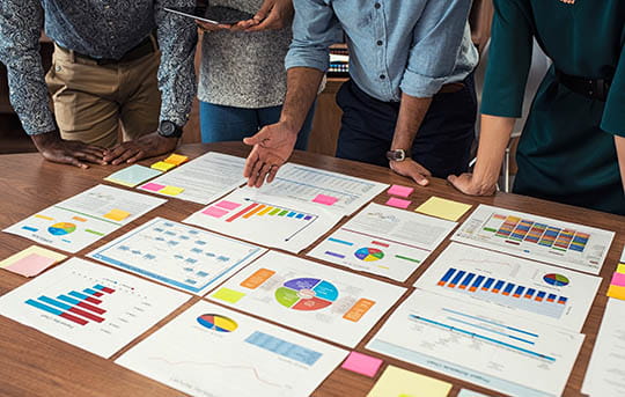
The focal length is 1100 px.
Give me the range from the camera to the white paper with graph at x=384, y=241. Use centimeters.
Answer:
231.2 centimeters
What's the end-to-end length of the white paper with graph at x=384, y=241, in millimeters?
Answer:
302 millimeters
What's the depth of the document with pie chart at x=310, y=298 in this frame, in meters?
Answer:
2.091 meters
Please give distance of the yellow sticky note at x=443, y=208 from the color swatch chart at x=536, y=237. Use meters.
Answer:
0.236 meters
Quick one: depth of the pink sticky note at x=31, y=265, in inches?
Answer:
86.5 inches
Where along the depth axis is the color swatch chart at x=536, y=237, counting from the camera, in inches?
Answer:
92.1 inches
